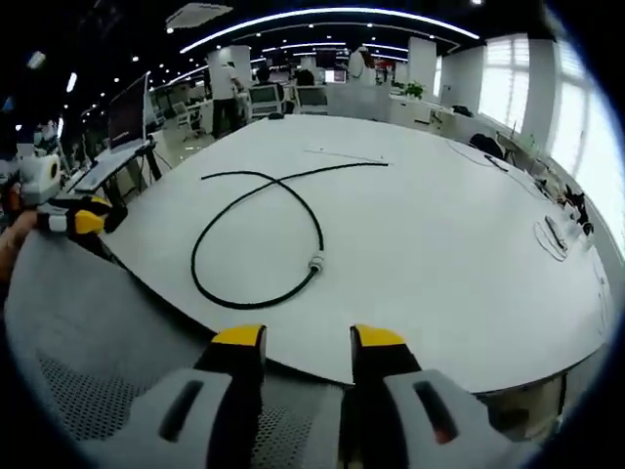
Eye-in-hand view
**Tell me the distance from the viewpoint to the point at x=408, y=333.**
I'd say 21.7 cm.

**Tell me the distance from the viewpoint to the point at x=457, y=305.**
I'd say 23.7 cm.

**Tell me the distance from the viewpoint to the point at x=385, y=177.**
I'd say 45.6 cm.

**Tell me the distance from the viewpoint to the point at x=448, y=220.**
I'd say 36.0 cm.

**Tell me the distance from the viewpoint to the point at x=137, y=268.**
I'd say 26.8 cm.

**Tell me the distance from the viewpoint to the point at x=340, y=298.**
I'd say 25.4 cm.

